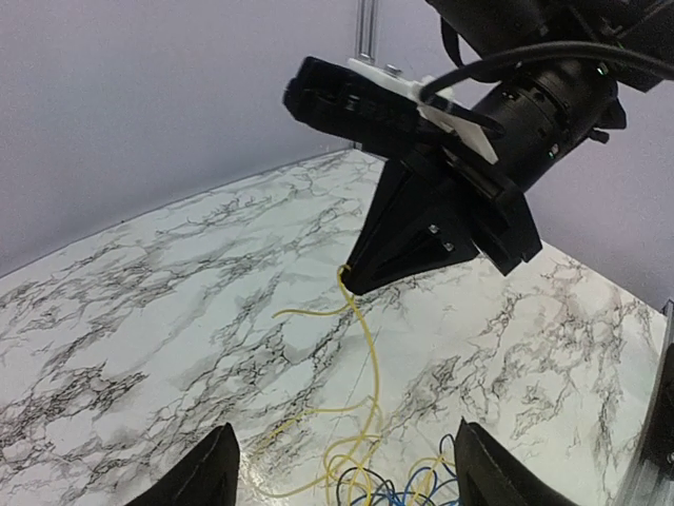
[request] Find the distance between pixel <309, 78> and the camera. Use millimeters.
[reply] 113
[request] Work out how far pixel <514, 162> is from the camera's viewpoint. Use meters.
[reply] 0.159
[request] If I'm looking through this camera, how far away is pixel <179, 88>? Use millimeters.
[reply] 492
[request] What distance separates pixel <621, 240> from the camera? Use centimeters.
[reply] 44.8
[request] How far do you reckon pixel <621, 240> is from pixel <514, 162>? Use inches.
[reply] 18.1
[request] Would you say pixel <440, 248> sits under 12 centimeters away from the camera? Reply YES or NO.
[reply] NO
